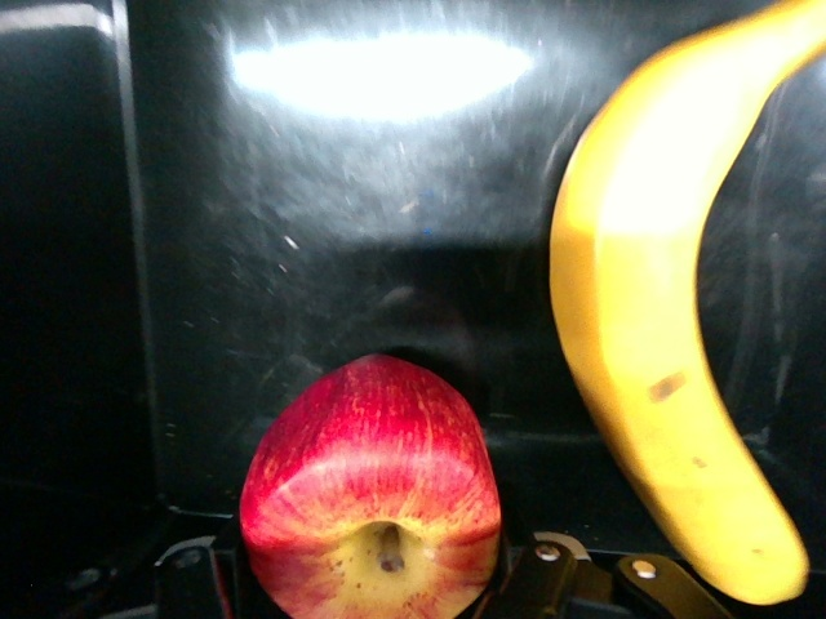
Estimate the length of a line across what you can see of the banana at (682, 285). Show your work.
Physical size ≈ 15.5 cm
Edge pixels: (674, 546), (691, 38)
Size in pixels = √((691 − 674)² + (546 − 38)²) = 508 px
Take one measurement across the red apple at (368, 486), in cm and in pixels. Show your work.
Physical size ≈ 6.2 cm
Edge pixels: (243, 486), (496, 486)
Size in pixels = 496 − 243 = 253 px
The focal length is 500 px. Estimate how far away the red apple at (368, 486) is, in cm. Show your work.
Depth = focal length × physical size / size in pixels = 500 × 6.2 / 253 = 12.3 cm
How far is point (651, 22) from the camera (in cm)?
14.8
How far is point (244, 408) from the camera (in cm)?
18.9
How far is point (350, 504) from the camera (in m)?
0.115
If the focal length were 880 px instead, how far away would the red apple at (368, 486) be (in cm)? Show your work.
Depth = focal length × physical size / size in pixels = 880 × 6.2 / 253 = 21.6 cm
